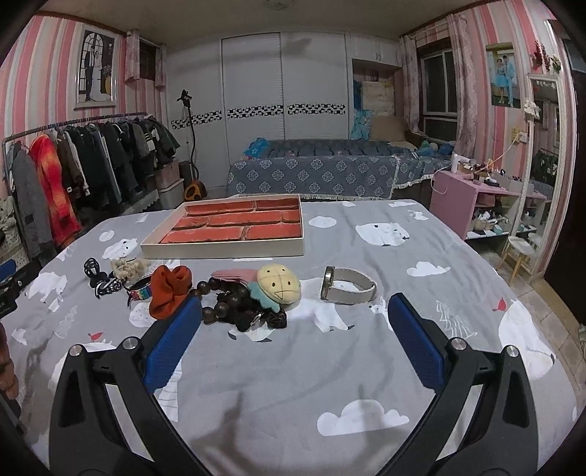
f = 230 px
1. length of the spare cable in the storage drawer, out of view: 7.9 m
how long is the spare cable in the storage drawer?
The spare cable is 7.9 m long.
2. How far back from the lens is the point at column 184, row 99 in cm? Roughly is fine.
244
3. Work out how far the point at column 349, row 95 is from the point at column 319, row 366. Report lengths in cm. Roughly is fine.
371
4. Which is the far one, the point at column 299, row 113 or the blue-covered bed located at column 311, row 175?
point at column 299, row 113
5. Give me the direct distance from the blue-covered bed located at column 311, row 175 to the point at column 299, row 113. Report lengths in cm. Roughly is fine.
211
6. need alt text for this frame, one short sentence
A bright room with clothes on a rack, a bed along the back, and assorted small items laid out on a grey surface in front of a black gripper.
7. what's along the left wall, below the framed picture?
a rack of hanging clothes
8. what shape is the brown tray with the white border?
rectangular
